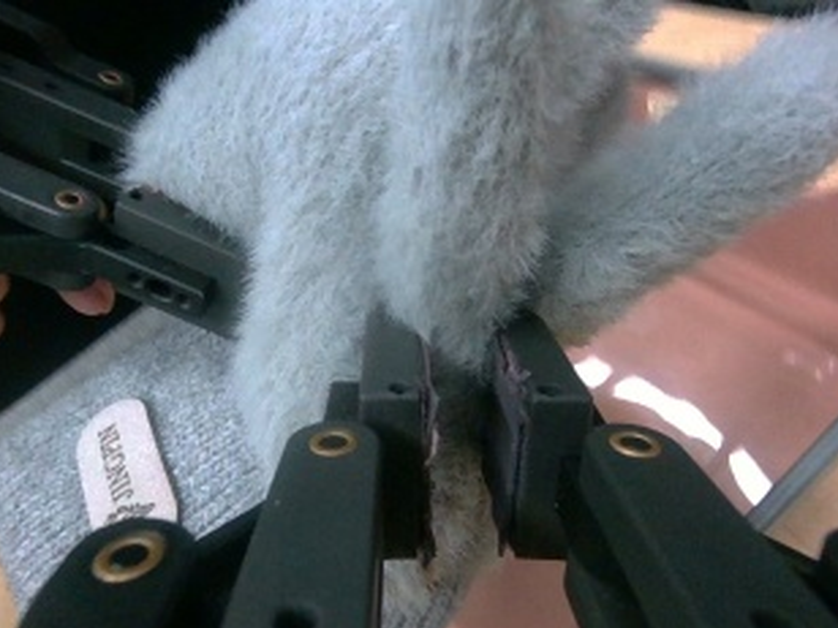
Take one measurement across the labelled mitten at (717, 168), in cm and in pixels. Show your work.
Actual size ≈ 2.2 cm
Edge pixels: (677, 108), (752, 218)
Size in pixels = √((752 - 677)² + (218 - 108)²) = 133 px
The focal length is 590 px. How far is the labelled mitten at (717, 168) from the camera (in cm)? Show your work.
Depth = focal length × actual size / size in pixels = 590 × 2.2 / 133 = 9.8 cm
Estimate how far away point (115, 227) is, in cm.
12.8
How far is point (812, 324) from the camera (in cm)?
23.9
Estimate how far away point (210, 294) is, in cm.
13.3
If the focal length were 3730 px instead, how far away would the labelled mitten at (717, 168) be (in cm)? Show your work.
Depth = focal length × actual size / size in pixels = 3730 × 2.2 / 133 = 61.7 cm
